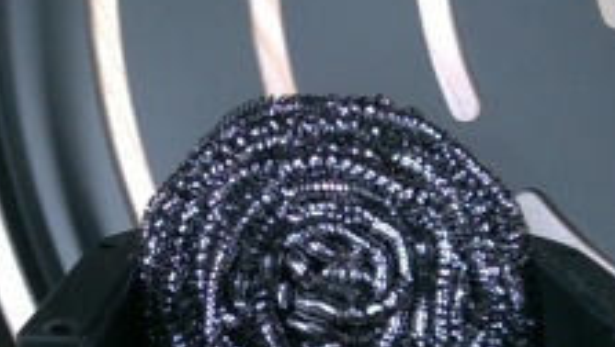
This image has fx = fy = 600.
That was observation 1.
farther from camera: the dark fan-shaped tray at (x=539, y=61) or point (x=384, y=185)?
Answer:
the dark fan-shaped tray at (x=539, y=61)
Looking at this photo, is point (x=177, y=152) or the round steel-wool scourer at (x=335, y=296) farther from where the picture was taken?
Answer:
point (x=177, y=152)
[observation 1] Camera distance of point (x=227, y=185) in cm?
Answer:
8.3 centimeters
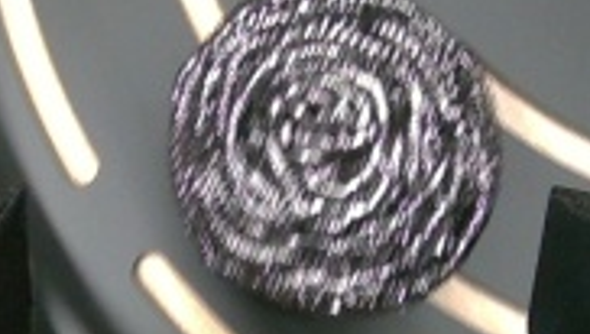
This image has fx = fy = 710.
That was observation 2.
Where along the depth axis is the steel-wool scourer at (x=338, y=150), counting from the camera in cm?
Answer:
12.0 centimeters
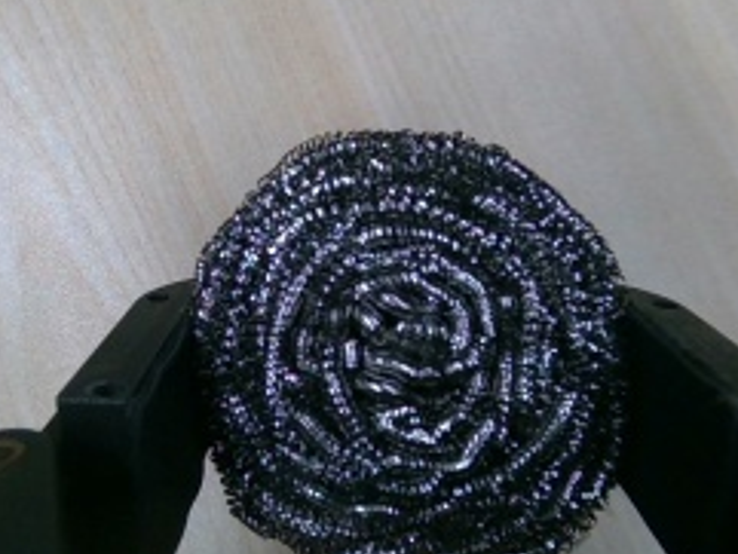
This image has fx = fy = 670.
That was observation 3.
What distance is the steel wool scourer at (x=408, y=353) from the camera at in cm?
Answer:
8.0 centimeters
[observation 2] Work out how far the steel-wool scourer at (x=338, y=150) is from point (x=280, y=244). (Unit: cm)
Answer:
1.9 centimeters
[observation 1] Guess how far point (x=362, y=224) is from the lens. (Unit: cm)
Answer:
8.1 centimeters
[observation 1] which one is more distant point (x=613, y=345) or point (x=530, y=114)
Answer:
point (x=530, y=114)
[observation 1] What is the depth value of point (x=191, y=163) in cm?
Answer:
8.4 centimeters
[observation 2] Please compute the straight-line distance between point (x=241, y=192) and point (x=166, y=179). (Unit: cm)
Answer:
4.1 centimeters
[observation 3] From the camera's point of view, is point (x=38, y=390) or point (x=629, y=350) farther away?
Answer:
point (x=38, y=390)
